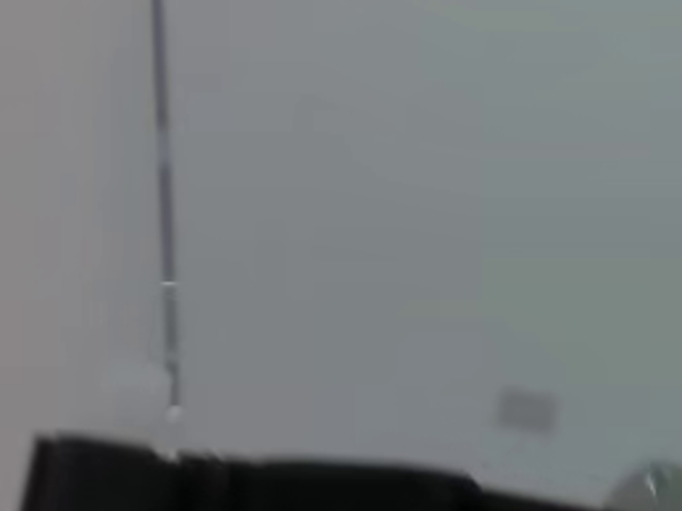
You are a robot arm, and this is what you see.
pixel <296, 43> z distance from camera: 87 centimetres.
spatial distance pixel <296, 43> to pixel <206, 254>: 12 centimetres.
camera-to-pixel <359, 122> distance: 85 centimetres.
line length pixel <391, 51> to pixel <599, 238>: 15 centimetres.
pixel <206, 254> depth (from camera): 87 centimetres.
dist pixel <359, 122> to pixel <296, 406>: 15 centimetres.
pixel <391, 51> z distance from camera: 85 centimetres.
